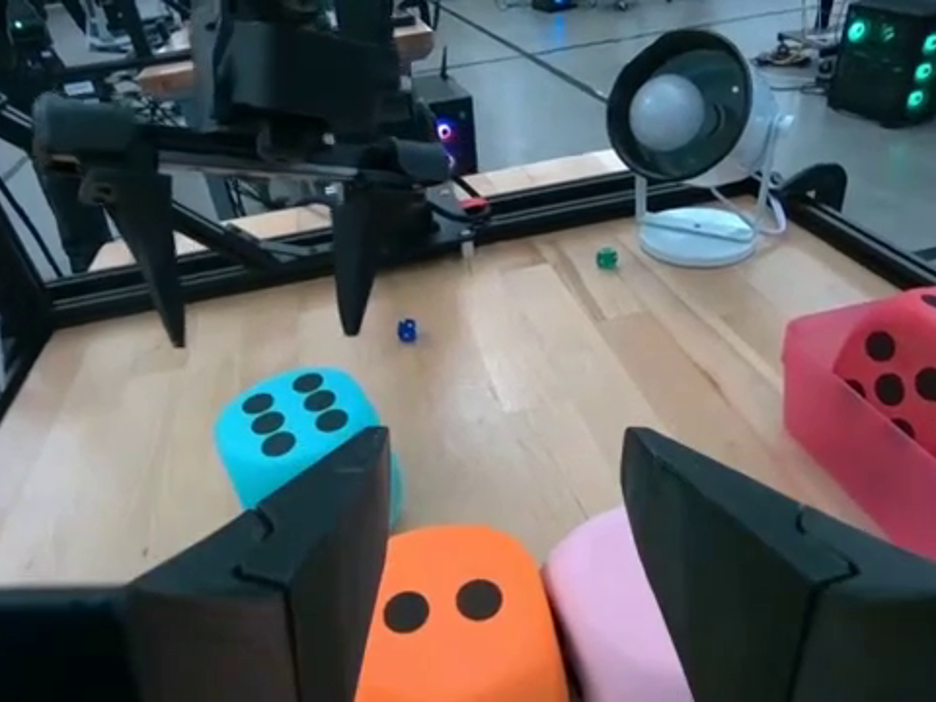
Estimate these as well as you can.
Which side of the pink die seen at column 624, row 660 would you tap to send it toward the middle of the picture, left or right?
[A] left [B] right
Answer: B
If I'm facing the camera, should I look to my right or left of the orange die seen at column 461, row 640 to find the pink die seen at column 624, row 660?
[A] right [B] left
Answer: B
